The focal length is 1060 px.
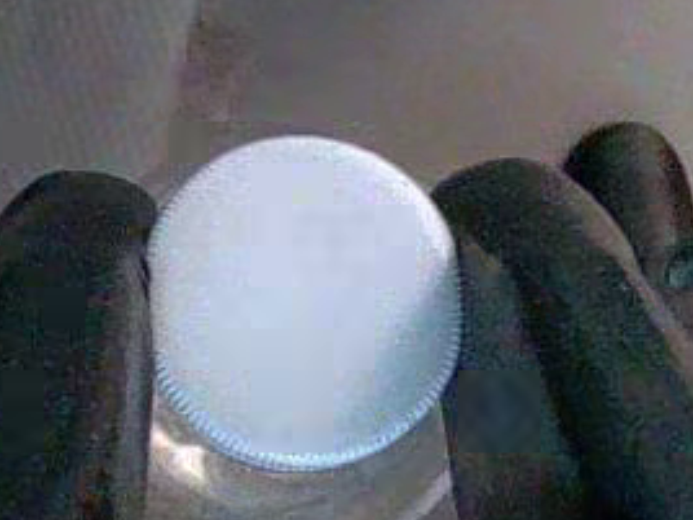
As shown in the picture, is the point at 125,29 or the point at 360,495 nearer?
the point at 360,495

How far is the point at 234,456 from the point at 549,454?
0.028m

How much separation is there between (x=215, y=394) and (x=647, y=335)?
35mm

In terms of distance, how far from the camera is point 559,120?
2.037ft

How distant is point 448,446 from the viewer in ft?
0.319

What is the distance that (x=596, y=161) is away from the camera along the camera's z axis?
0.612 metres

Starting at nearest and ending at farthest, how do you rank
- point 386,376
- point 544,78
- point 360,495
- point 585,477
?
1. point 585,477
2. point 386,376
3. point 360,495
4. point 544,78

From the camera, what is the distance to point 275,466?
9.0 cm

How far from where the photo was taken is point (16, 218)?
0.094 metres

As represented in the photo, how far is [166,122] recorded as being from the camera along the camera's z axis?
24.69 inches

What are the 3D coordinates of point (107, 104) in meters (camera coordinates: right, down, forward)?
(-0.146, -0.094, 0.627)

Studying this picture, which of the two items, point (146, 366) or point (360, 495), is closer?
point (146, 366)

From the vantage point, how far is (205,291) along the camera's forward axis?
0.290ft

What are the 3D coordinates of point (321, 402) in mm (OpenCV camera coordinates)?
(-2, 12, 89)

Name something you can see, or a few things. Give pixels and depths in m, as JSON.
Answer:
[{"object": "white ribbed cap", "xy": [303, 303], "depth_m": 0.089}]

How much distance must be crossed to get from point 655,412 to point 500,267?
2.2 cm

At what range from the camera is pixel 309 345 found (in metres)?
0.089
